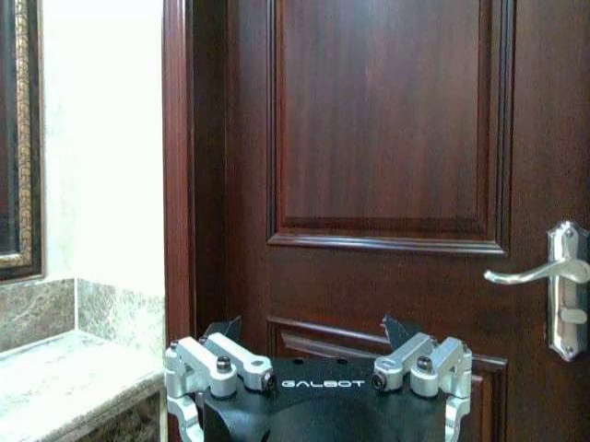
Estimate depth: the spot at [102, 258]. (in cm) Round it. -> By my estimate, the spot at [102, 258] is 79 centimetres from the camera.
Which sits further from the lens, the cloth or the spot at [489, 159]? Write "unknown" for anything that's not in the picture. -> unknown
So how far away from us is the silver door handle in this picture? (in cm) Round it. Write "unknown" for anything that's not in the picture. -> The z-distance from the camera to the silver door handle is 41 centimetres.
